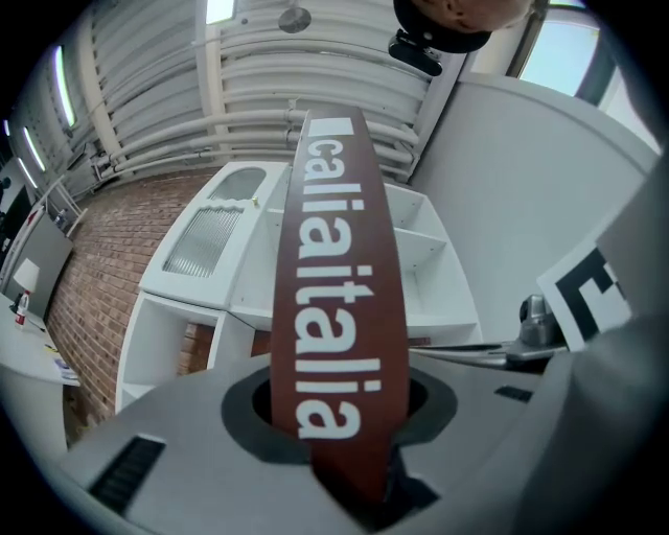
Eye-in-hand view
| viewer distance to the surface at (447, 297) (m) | 0.52 |
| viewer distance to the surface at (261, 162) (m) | 0.60 |
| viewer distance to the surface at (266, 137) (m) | 0.94 |
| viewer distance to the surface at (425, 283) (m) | 0.65 |
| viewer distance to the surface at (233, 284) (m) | 0.31 |
